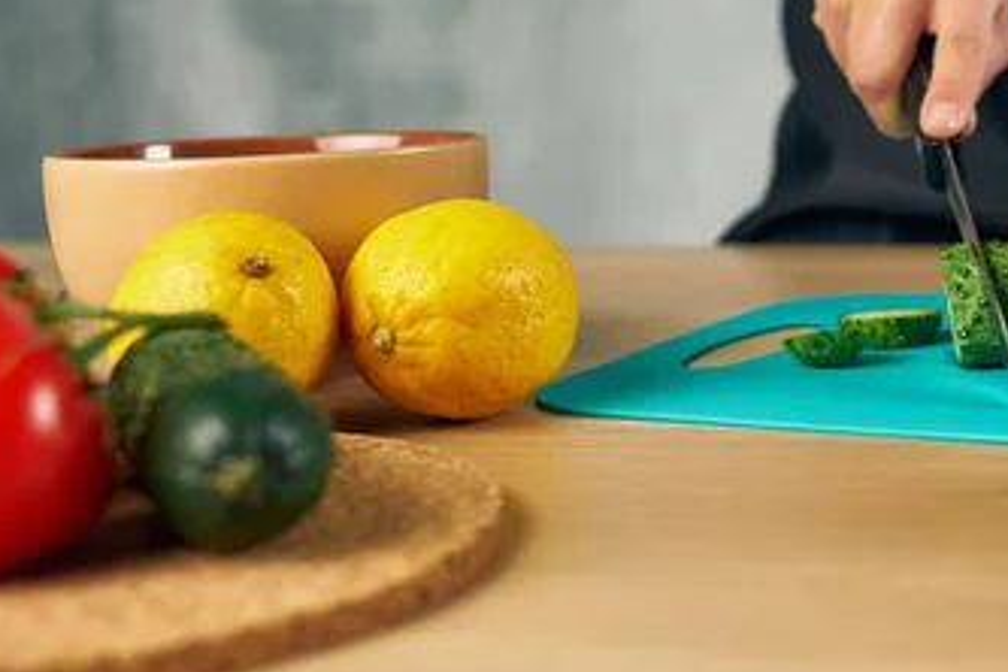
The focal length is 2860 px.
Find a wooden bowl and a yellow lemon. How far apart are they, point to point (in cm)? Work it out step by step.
Wooden bowl: pixel (246, 183), depth ≈ 86.9 cm
Yellow lemon: pixel (458, 310), depth ≈ 81.4 cm
Offset across the image ≈ 8.0 cm
Depth offset = 86.9 − 81.4 = 5.5 cm
Total distance = √(offset across the image² + depth offset²) = √(8.0² + 5.5²) = 9.7 cm
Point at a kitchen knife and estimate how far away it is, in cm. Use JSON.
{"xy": [958, 201], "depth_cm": 92.3}
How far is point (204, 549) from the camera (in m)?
0.682
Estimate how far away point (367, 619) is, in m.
0.650
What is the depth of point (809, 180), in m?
1.310
